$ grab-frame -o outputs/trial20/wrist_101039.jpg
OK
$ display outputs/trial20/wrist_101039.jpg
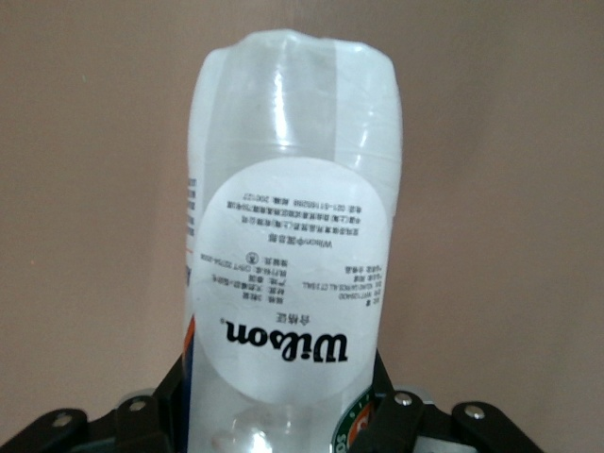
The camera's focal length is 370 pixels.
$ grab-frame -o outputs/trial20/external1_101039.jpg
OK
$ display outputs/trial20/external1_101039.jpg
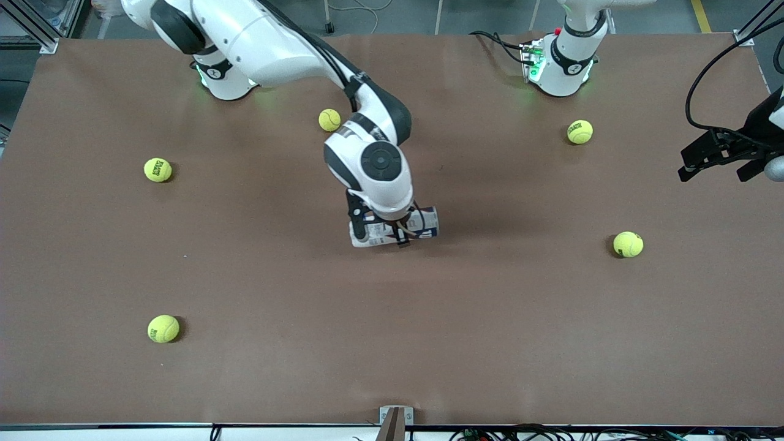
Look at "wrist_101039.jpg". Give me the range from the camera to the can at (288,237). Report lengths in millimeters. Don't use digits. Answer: One hundred four millimetres
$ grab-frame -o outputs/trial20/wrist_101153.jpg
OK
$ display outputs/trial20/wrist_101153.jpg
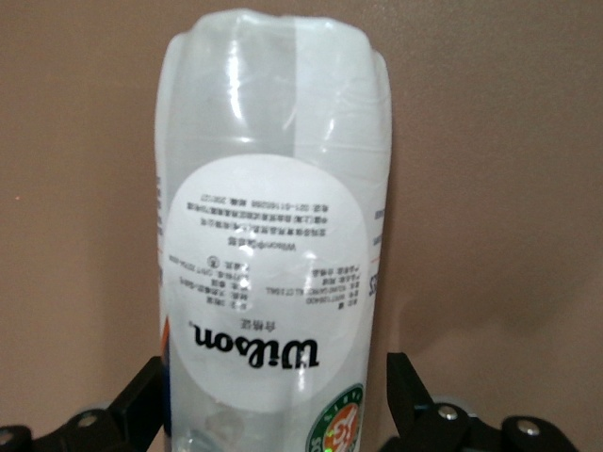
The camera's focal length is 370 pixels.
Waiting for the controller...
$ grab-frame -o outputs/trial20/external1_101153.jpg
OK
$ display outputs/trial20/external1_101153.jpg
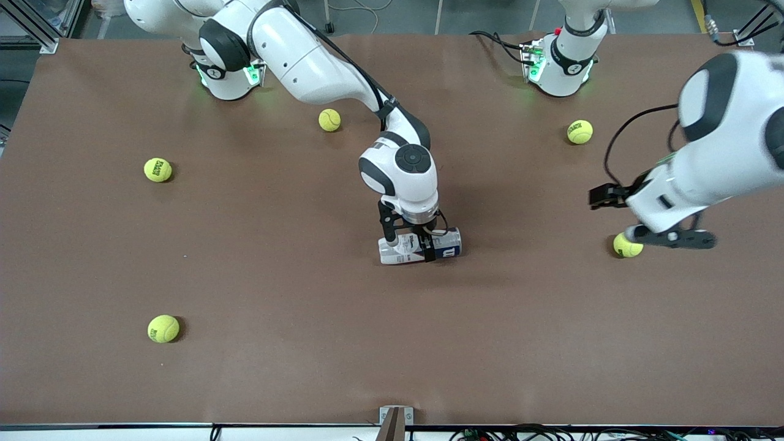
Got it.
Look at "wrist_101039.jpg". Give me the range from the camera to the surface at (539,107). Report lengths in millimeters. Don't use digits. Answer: Two hundred thirty-nine millimetres
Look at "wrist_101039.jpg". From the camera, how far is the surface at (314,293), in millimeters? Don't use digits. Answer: One hundred seven millimetres
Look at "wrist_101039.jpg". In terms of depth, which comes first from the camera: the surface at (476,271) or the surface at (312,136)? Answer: The surface at (312,136)
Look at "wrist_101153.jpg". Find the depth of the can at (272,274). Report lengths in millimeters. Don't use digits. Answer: One hundred one millimetres
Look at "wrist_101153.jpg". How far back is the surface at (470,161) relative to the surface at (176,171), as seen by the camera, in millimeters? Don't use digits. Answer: Thirty-nine millimetres
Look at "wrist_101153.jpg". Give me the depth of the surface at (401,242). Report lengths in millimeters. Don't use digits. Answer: One hundred fifty-four millimetres
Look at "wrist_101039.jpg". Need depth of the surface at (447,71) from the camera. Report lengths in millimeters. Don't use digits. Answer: Two hundred thirty-six millimetres
